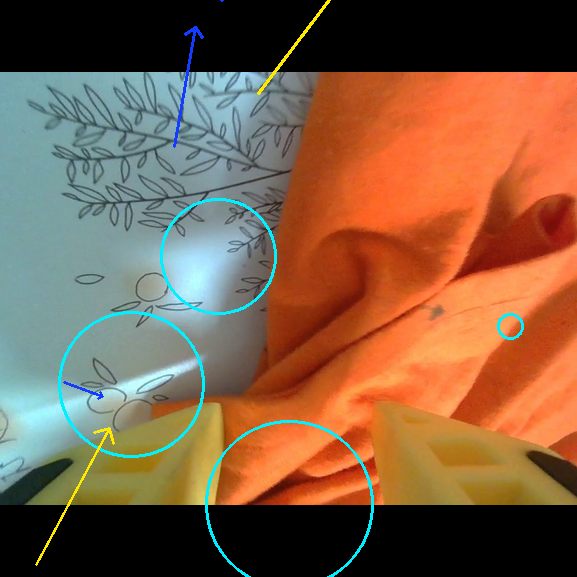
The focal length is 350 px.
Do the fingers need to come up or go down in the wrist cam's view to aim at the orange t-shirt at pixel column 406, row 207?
Go up.
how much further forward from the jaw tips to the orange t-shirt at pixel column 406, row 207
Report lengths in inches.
Close to 0.9 inches.
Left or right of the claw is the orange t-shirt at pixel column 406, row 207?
The answer is right.
